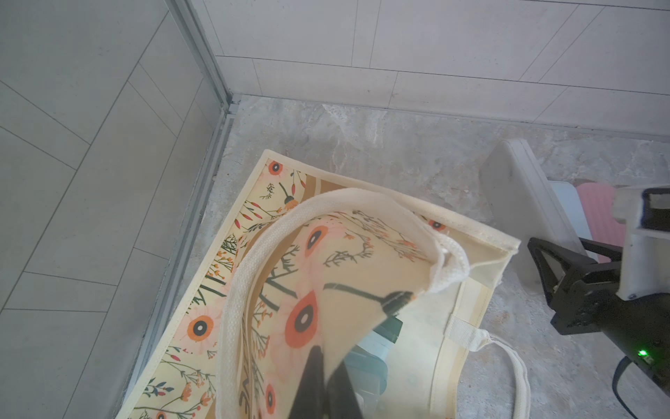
Prompt: Give the depth of point (598, 191) relative to the camera. Answer in a sentence.
Response: I'd say 0.442 m.

Prompt: Is the distance from the camera to point (469, 37) greater than the distance to point (551, 164)?
Response: No.

Prompt: So which is further, point (187, 265) or point (98, 320)? Answer in a sentence.
Response: It's point (187, 265).

